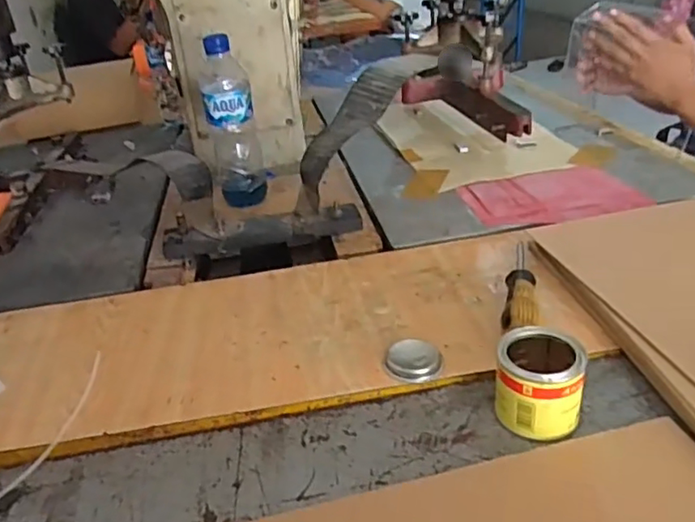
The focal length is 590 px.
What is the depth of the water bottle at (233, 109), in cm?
78.0
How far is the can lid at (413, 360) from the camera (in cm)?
47.9
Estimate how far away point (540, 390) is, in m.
0.384
